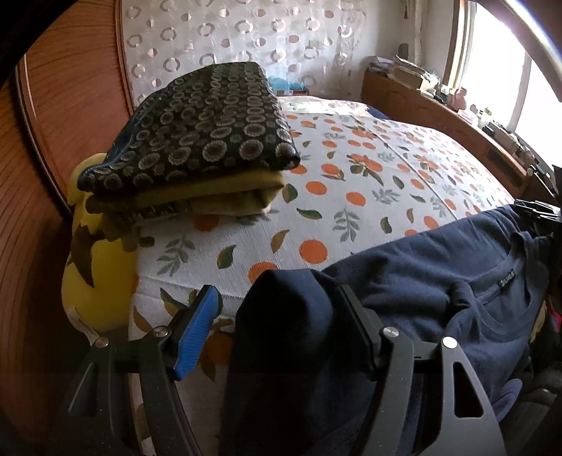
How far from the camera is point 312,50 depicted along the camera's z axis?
1381 mm

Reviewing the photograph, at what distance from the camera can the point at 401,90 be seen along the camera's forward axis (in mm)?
1308

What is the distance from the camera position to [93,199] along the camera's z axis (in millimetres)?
117

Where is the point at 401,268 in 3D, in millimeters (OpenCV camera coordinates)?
(88, 23, 132)

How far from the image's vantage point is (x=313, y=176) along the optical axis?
0.20 m

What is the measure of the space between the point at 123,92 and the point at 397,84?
1.99 meters

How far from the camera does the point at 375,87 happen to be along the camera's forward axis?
156.7cm

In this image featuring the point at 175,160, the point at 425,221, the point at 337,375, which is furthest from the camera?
the point at 425,221

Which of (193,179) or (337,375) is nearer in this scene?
(337,375)

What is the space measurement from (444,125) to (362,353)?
1.76m

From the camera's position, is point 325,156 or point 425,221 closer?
point 425,221

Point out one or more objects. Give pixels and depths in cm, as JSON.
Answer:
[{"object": "navy sweater", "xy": [439, 281], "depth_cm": 12.7}]

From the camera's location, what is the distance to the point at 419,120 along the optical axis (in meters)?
1.26

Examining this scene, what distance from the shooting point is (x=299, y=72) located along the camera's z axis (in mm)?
1545

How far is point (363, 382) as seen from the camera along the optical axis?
8.6cm

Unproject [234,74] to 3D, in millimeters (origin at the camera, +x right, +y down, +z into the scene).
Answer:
(-55, -219, 231)

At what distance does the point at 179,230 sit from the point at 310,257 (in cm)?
9.9

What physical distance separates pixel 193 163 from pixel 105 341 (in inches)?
4.19
